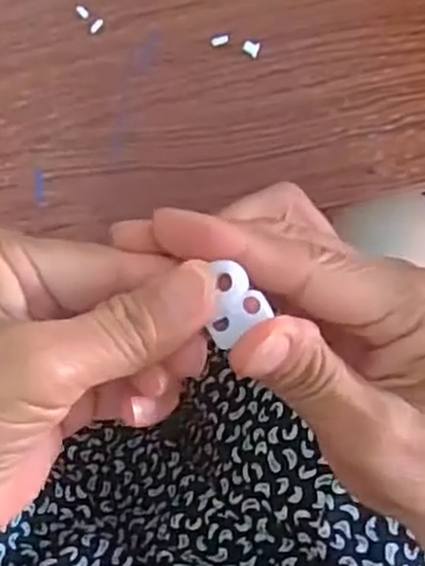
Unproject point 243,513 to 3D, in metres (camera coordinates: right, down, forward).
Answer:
(0.019, 0.145, 0.458)

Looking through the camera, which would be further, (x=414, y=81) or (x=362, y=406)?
(x=414, y=81)

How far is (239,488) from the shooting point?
0.473 meters

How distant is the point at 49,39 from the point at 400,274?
0.681ft

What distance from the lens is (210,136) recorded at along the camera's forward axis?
34.7cm

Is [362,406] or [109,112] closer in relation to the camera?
[362,406]

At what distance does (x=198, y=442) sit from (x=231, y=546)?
115 mm

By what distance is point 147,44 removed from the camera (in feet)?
1.145

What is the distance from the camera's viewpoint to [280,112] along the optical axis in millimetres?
352

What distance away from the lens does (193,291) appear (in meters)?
0.206

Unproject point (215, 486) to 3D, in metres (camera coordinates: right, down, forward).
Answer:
(0.002, 0.136, 0.486)

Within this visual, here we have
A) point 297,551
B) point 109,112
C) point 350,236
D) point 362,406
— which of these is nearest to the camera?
point 362,406

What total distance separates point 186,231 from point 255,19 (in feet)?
0.578

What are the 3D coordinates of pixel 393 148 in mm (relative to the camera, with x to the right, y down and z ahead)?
(82, -61, 354)

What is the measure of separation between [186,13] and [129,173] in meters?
0.079

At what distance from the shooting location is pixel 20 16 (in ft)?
1.130

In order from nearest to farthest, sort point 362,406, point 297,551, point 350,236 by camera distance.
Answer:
point 362,406, point 297,551, point 350,236

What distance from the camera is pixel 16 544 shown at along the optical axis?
443 millimetres

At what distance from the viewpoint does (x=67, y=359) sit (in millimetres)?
185

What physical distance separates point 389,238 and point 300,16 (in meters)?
0.194

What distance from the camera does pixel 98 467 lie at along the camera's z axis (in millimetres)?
551

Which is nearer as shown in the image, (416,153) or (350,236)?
(416,153)

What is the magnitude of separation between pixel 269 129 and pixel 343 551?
23.9 centimetres
